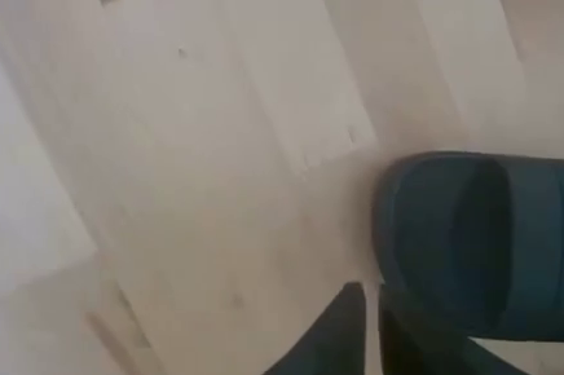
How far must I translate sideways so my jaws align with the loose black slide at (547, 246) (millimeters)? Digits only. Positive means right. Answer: 79
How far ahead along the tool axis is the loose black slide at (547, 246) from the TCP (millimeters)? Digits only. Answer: 69
